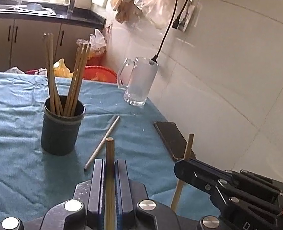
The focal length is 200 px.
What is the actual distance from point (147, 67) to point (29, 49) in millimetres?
1173

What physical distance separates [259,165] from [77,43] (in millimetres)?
1339

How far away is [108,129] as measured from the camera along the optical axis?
0.534m

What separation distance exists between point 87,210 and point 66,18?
1615 millimetres

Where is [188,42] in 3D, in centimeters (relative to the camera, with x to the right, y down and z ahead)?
(19.5, -28.3, 76.2)

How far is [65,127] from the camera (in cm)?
35.7

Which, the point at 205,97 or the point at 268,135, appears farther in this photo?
the point at 205,97

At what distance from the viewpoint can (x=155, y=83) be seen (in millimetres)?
946

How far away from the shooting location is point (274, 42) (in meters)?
0.464

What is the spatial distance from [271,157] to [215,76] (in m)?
0.325

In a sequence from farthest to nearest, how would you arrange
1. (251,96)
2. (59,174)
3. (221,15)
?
(221,15) > (251,96) > (59,174)

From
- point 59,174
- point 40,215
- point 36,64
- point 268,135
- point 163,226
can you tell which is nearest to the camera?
point 163,226

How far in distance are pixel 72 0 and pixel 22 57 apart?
77.3 cm

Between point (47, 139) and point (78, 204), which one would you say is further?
point (47, 139)

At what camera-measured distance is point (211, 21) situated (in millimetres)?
657

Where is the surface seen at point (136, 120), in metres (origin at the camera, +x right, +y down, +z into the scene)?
(-0.016, 0.016, 0.622)

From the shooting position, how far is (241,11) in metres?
0.544

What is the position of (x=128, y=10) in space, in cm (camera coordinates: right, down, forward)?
(-6.3, -63.7, 112.7)

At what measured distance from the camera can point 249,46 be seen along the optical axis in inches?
21.27

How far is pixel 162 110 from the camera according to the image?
35.46 inches

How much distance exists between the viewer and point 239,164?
1.873 feet

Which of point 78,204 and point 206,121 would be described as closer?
point 78,204

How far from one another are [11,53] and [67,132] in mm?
1358
